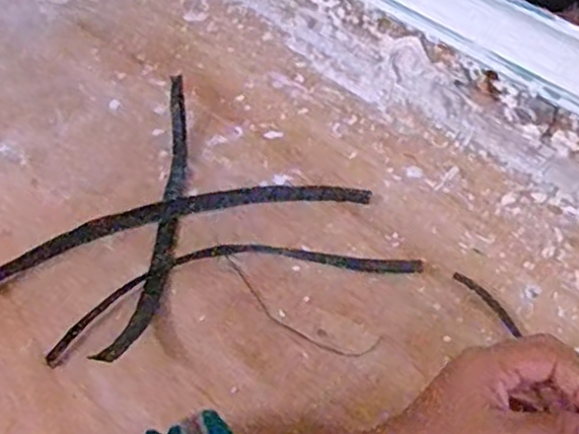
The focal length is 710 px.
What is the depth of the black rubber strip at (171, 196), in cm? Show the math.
Edges: (181, 74), (98, 362)
Actual size ≈ 22.6 cm
Size in the image = √((181 - 98)² + (362 - 74)²) = 300 px
Depth = focal length × actual size / size in the image = 710 × 22.6 / 300 = 53.5 cm
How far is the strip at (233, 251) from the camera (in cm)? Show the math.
Edges: (51, 367), (420, 260)
Actual size ≈ 28.0 cm
Size in the image = √((420 - 51)² + (367 - 260)²) = 384 px
Depth = focal length × actual size / size in the image = 710 × 28.0 / 384 = 51.8 cm
